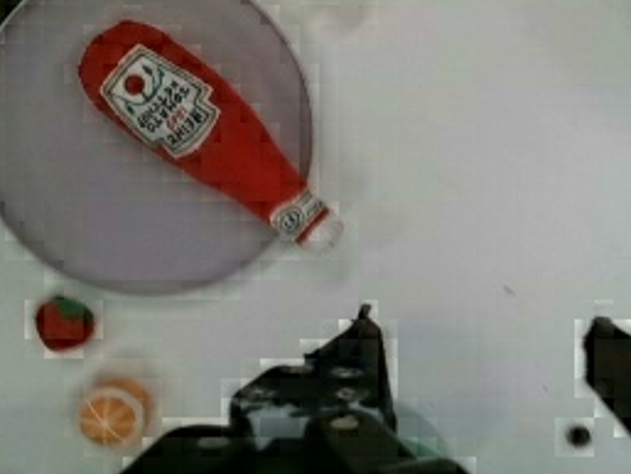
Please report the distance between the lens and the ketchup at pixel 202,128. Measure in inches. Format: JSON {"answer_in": 20.6}
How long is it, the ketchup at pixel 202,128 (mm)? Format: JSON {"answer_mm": 221}
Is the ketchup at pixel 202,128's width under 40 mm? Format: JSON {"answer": false}
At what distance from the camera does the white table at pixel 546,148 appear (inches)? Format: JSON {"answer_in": 22.9}
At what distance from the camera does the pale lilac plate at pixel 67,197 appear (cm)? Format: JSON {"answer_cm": 57.0}
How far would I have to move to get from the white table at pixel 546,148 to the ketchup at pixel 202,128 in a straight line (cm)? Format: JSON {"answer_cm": 26.1}
